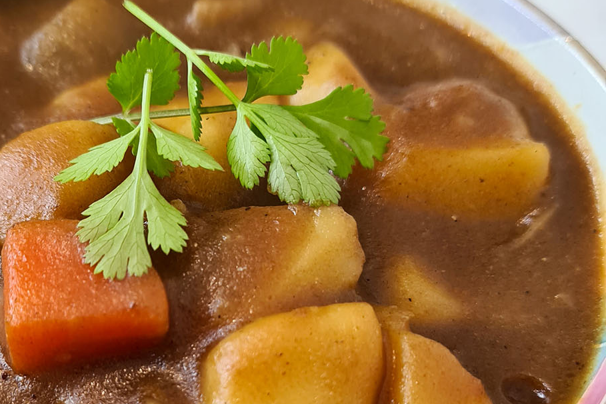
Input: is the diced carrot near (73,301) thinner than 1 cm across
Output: no
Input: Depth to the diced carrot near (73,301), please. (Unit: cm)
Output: 27.8 cm
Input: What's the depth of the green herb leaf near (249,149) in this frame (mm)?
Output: 295 mm
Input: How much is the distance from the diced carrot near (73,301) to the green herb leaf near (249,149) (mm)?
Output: 44 mm
